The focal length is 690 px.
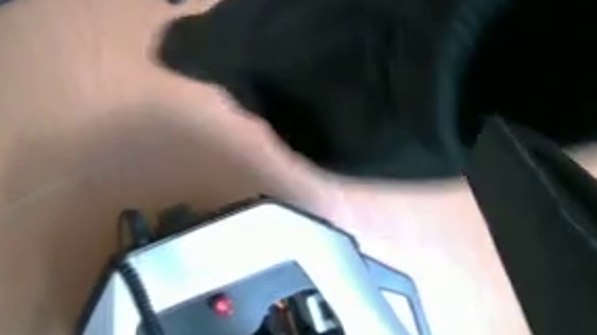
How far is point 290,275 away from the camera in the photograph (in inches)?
40.11

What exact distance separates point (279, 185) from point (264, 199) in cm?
27.5

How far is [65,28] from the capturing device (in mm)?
1133

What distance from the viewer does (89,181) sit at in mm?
1151

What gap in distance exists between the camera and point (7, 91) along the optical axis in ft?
3.616

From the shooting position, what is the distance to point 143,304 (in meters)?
0.930

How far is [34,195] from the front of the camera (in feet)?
3.669

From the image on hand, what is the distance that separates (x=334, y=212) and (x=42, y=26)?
622 millimetres

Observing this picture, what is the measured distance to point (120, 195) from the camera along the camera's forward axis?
1171mm

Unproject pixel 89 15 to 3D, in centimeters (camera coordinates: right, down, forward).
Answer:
(-36.0, -26.4, 114.6)

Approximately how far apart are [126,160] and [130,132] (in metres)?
0.048

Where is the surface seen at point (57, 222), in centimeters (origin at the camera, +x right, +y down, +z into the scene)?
(-41.3, 9.5, 113.2)

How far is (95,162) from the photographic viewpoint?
45.49 inches

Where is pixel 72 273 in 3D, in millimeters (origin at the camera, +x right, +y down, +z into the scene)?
(-390, 182, 1139)

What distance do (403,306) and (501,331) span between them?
407mm

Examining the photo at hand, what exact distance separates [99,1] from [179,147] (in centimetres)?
29.0

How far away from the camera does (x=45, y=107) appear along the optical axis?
112.5 cm
